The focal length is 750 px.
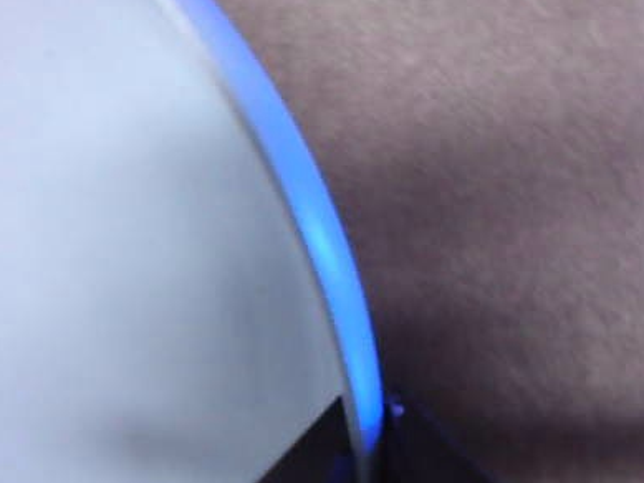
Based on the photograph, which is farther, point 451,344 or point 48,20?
point 451,344

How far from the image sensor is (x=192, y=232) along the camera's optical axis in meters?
0.14

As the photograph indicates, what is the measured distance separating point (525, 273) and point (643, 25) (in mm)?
72

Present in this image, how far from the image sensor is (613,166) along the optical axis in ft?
0.64

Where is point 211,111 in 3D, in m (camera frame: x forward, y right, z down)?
(0.130, -0.019, -0.022)

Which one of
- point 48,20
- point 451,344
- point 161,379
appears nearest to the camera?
point 48,20

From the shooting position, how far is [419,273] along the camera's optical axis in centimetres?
22.8

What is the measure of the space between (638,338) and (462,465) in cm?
11.4

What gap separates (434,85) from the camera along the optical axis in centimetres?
22.5

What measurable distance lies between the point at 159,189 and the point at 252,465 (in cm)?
5.8

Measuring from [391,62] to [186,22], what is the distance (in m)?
0.12

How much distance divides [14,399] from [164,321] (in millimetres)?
61

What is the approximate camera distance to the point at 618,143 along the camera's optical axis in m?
0.20

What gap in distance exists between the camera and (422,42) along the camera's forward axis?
22.7cm

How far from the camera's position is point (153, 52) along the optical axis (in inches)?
5.15

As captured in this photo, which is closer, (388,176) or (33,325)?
(33,325)

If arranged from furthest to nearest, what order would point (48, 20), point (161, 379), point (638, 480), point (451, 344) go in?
point (451, 344) → point (638, 480) → point (161, 379) → point (48, 20)

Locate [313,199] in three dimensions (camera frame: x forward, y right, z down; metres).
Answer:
(0.109, -0.001, -0.006)

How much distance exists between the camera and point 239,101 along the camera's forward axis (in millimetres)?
113

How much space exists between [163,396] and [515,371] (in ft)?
0.33

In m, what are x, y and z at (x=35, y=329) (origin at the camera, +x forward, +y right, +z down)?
(0.183, -0.068, 0.021)

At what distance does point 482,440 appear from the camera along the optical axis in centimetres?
21.7

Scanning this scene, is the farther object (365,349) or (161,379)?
(161,379)
